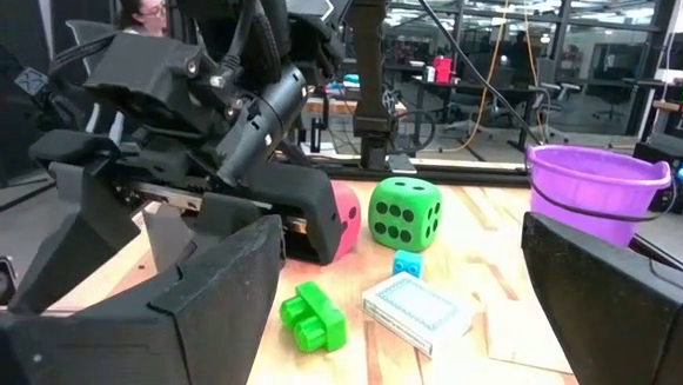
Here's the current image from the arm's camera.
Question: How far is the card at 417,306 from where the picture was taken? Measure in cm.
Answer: Approx. 37 cm

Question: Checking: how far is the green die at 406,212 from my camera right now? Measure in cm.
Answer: Approx. 49 cm

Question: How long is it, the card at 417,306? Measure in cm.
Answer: Approx. 9 cm

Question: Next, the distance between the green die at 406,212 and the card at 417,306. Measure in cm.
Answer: Approx. 14 cm

